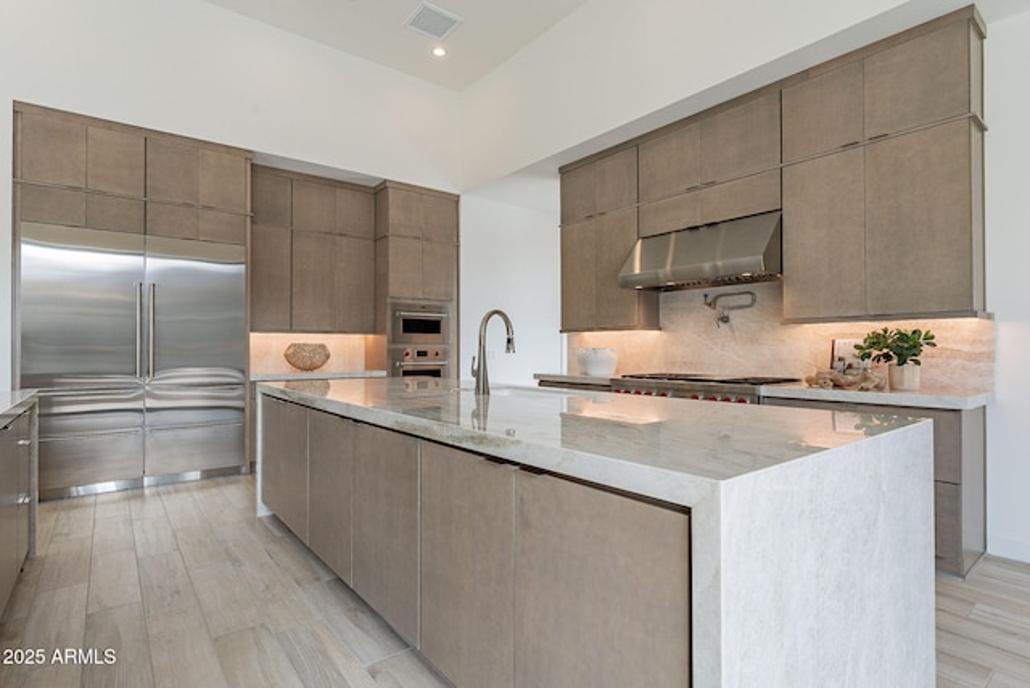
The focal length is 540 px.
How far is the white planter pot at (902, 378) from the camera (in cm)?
286.5
